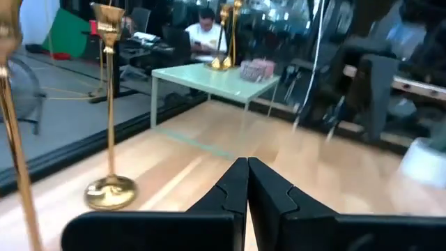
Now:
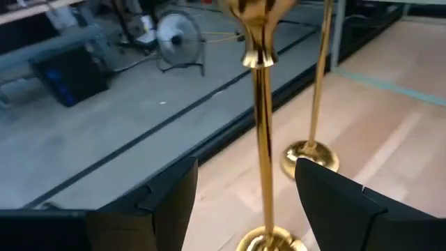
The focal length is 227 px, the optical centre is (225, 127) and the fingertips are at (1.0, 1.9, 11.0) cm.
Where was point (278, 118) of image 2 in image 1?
[96, 159]
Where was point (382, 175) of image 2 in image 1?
[168, 197]
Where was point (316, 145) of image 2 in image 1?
[117, 176]
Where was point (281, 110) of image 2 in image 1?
[101, 153]
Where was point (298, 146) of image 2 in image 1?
[105, 179]
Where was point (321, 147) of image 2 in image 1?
[126, 179]
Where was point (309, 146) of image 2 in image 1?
[109, 177]
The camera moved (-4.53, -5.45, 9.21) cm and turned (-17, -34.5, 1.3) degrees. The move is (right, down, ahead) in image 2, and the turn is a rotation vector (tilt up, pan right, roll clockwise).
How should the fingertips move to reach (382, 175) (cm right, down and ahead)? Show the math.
Same point in image 1: (168, 197)
Lens distortion: small
Corrected for the turn = (168, 197) rotated by (17, 34.5, -1.3) degrees = (311, 126)
Shift in x = 311 - 382 = -71 px
Pixels from centre = 311 - 225 = 86 px
Depth = (focal length * move right - pixels from centre * move ahead) / shift = (227 * (-4.53) - 86 * 9.21) / (-71) = (-1028.31 - 792.06) / (-71) = -1820.37 / (-71) = 25.6 cm
Right of the camera: about 18.1 cm
Down from the camera: about 5.4 cm
Offset = (right, down, depth) - fingertips = (18.1, 5.4, 25.6) - (1.0, 1.9, 11.0) = (17.1, 3.5, 14.6) cm
Would the fingertips close on that exact spot? no
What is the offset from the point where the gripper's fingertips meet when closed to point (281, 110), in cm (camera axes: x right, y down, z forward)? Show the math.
Same point in image 1: (101, 153)
Lens distortion: small, but the parallax is too slight for a reliable depth
Depth by eye: about 35.9 cm
Right of the camera: about 9.0 cm
Down from the camera: about -2.8 cm
Offset = (right, down, depth) - fingertips = (9.0, -2.8, 35.9) - (1.0, 1.9, 11.0) = (8.0, -4.7, 24.9) cm
Would the fingertips close on that exact spot? no
